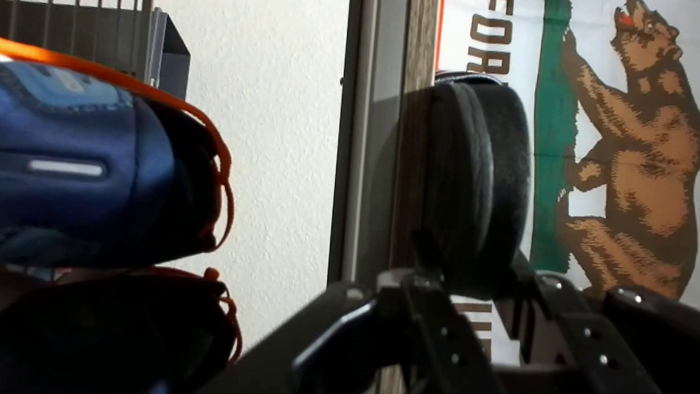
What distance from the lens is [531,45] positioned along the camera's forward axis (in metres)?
0.881

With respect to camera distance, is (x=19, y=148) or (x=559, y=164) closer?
(x=19, y=148)

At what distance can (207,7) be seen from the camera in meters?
0.856

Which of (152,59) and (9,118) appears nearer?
(9,118)

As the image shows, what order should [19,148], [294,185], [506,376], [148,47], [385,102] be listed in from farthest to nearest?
[294,185], [148,47], [385,102], [19,148], [506,376]

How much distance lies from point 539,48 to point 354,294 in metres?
0.901

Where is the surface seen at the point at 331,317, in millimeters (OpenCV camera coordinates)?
(-4, 28, 109)

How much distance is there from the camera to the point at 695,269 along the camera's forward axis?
88.7cm

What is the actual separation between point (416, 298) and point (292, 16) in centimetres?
84.1

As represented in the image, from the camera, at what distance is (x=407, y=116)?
0.608ft

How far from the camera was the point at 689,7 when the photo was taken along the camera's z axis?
925 millimetres

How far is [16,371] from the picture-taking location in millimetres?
181

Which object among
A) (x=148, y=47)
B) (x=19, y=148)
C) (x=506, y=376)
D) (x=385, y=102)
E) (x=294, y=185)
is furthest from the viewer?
(x=294, y=185)

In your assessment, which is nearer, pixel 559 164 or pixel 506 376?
pixel 506 376

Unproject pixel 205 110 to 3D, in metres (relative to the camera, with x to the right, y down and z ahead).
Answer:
(-0.258, -0.154, 0.847)

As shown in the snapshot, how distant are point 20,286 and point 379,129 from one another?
6.79 inches

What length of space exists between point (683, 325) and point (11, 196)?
0.648ft

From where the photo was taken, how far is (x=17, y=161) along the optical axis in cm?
15.6

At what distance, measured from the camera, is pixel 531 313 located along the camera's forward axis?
12.0cm

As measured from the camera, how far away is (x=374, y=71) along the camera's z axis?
18.7 cm

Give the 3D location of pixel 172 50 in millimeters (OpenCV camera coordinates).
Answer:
(-292, -242, 791)

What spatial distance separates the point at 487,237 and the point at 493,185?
0.016m

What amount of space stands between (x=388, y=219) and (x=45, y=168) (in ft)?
0.391
